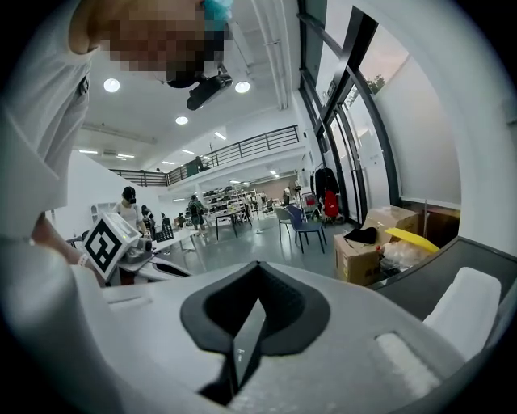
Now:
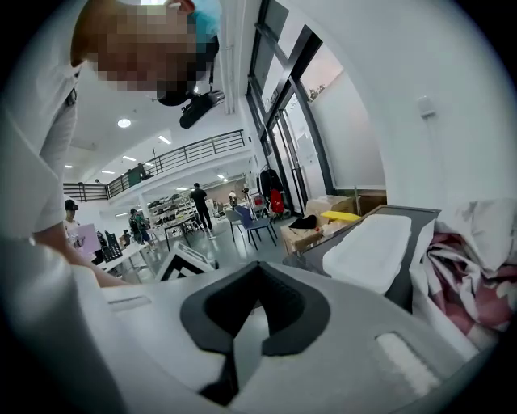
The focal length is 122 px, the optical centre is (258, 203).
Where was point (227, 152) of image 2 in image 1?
[280, 148]
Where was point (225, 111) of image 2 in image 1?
[278, 107]
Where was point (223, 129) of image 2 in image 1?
[277, 125]
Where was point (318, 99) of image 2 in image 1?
[383, 90]
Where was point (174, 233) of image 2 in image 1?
[224, 221]
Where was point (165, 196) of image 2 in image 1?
[219, 187]
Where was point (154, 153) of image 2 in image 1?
[211, 147]
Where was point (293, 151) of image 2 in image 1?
[355, 150]
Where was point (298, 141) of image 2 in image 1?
[361, 139]
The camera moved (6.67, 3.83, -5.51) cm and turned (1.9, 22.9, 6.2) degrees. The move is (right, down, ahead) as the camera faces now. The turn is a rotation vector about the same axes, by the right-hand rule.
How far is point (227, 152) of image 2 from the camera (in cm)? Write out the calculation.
Match in image 1: (280, 148)
Lens distortion: small
Corrected for the turn = (280, 148) rotated by (-1.9, -22.9, -6.2) degrees = (225, 153)
Parallax in x = 225 - 227 = -2 px, too small to triangulate
Estimated depth: about 459.8 cm
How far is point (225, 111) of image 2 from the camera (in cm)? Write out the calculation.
Match in image 1: (278, 107)
Lens distortion: too large to triangulate
Estimated depth: about 458.3 cm
